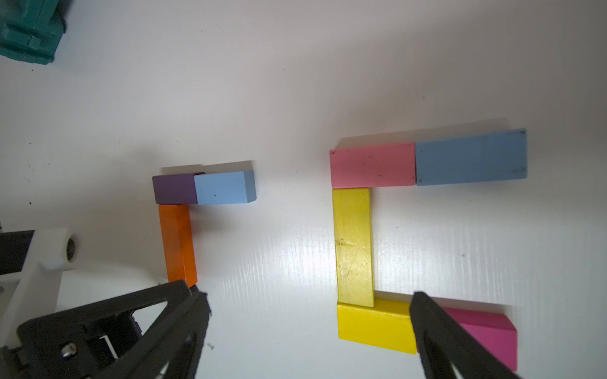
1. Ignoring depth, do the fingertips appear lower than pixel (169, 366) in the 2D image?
no
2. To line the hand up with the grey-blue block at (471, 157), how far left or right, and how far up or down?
10.6 cm to the right, 4.3 cm up
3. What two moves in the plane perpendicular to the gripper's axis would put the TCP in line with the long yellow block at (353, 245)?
3.7 cm to the right, 2.5 cm down
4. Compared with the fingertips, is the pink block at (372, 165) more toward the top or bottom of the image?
top
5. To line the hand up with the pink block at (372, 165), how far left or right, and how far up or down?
4.8 cm to the right, 3.2 cm up
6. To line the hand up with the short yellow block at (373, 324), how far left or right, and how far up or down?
5.4 cm to the right, 7.9 cm down
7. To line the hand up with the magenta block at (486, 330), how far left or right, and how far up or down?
12.4 cm to the right, 6.0 cm down
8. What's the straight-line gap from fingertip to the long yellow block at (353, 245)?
approximately 8.2 cm
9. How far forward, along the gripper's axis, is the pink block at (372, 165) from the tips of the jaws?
approximately 8.5 cm
